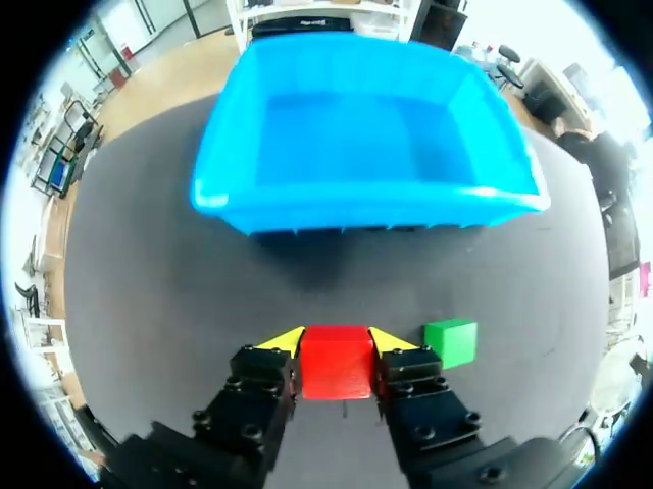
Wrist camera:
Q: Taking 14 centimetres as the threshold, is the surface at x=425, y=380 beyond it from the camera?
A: no
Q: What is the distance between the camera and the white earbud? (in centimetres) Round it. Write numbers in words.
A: not in this picture
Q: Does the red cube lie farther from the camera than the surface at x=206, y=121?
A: no
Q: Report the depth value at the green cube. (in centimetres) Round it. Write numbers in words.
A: twelve centimetres
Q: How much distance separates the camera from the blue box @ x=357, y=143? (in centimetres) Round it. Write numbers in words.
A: seventeen centimetres
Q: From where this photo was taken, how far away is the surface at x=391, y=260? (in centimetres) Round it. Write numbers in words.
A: sixteen centimetres
